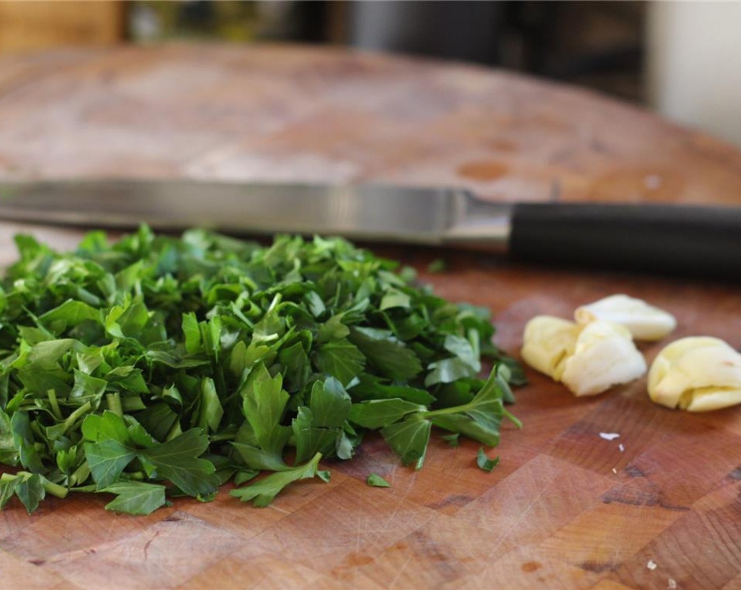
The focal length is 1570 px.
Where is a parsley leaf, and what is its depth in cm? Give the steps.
Location: (277, 483)
Edges: (239, 499), (321, 457)
Span in pixels = √((321 - 239)² + (499 - 457)²) = 92 px
Real span ≈ 2.1 cm
Depth = focal length · real span / span in pixels = 1570 · 2.1 / 92 = 35.8 cm
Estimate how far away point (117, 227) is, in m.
0.51
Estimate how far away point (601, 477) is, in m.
0.37
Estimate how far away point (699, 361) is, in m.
0.40
